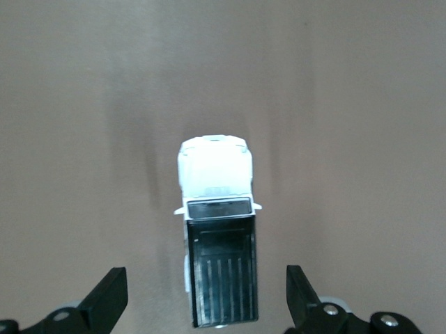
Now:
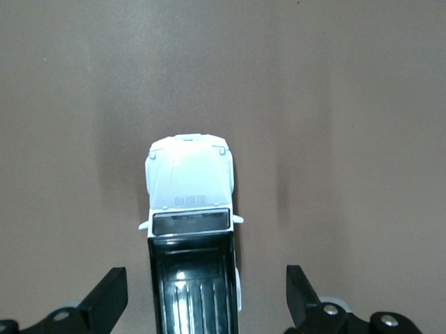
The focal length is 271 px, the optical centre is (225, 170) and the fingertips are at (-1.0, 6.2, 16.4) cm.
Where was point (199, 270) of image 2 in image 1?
[227, 247]
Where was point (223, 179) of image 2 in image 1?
[244, 173]
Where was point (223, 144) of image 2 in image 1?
[244, 144]
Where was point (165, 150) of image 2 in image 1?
[196, 149]
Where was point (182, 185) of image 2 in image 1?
[211, 178]
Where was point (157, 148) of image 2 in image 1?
[188, 147]
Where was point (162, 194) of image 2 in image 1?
[194, 185]
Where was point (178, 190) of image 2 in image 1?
[207, 182]
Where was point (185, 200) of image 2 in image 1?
[213, 190]
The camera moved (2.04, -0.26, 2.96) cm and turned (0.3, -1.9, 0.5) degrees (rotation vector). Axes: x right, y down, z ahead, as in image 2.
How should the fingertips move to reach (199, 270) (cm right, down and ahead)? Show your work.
Match in image 1: (227, 247)
Lens distortion: small
Without the rotation = (227, 247) rotated by (-0.3, 1.9, -0.5) degrees = (237, 249)
Shift in x = 237 - 199 = 38 px
Pixels from centre = 237 - 225 = 12 px
Depth = (focal length × move right - pixels from centre × move ahead) / shift = (271 × 2.04 - 12 × 2.96) / 38 = (552.84 - 35.52) / 38 = 517.32 / 38 = 13.6 cm
Right of the camera = (x - centre x) × depth / focal length = (199 - 225) × 13.6 / 271 = -1.3 cm
Down from the camera = (y - centre y) × depth / focal length = (270 - 170) × 13.6 / 271 = 5.0 cm
Offset = (right, down, depth) - fingertips = (-1.3, 5.0, 13.6) - (-1.0, 6.2, 16.4) = (-0.3, -1.2, -2.8) cm
Between the fingers? maybe
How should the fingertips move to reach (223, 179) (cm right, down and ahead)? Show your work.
Match in image 1: (244, 173)
Lens distortion: small
Without the rotation = (244, 173) rotated by (-0.3, 1.9, -0.5) degrees = (253, 174)
Shift in x = 253 - 223 = 30 px
Pixels from centre = 253 - 225 = 28 px
Depth = (focal length × move right - pixels from centre × move ahead) / shift = (271 × 2.04 - 28 × 2.96) / 30 = (552.84 - 82.88) / 30 = 469.96 / 30 = 15.7 cm
Right of the camera = (x - centre x) × depth / focal length = (223 - 225) × 15.7 / 271 = -0.1 cm
Down from the camera = (y - centre y) × depth / focal length = (179 - 170) × 15.7 / 271 = 0.5 cm
Offset = (right, down, depth) - fingertips = (-0.1, 0.5, 15.7) - (-1.0, 6.2, 16.4) = (0.9, -5.7, -0.7) cm
Between the fingers? no
